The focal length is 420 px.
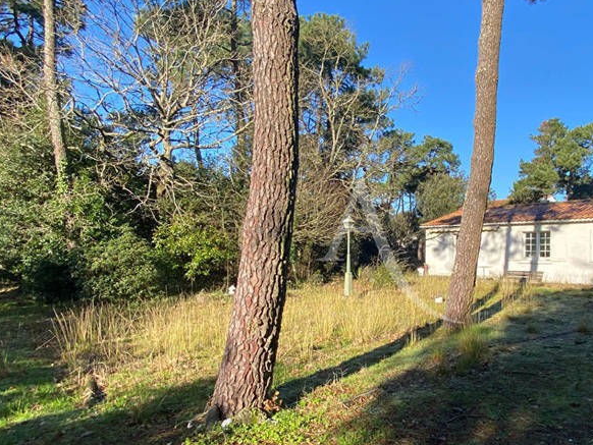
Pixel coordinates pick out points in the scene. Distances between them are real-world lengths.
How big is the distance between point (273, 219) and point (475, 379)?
262cm

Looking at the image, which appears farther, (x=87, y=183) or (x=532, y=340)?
(x=87, y=183)

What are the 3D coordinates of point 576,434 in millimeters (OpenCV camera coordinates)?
(2082, 1592, 2700)

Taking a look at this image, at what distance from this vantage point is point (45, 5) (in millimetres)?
12125

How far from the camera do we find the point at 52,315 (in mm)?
9942

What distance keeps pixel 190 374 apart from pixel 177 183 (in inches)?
313

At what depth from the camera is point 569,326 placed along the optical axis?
20.8 ft

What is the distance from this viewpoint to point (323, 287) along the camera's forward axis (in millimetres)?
12920

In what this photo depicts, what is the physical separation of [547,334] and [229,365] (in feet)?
16.0

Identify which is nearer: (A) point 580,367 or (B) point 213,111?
(A) point 580,367

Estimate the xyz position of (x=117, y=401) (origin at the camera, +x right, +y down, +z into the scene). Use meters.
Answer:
(-1.65, 1.76, 4.49)

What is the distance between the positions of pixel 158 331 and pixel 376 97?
1612 centimetres

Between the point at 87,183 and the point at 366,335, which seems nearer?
the point at 366,335

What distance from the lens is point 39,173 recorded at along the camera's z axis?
11657mm

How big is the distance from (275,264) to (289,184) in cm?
68

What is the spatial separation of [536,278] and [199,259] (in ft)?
40.6

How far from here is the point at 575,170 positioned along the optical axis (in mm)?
28380

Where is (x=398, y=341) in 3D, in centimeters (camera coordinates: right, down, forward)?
(156, 180, 606)

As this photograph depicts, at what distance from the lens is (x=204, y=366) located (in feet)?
17.9

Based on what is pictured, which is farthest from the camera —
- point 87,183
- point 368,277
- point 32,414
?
point 368,277

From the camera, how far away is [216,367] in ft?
17.6

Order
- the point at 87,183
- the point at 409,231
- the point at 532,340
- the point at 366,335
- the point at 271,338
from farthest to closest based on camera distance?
the point at 409,231, the point at 87,183, the point at 366,335, the point at 532,340, the point at 271,338

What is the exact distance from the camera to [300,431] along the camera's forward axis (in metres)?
3.31
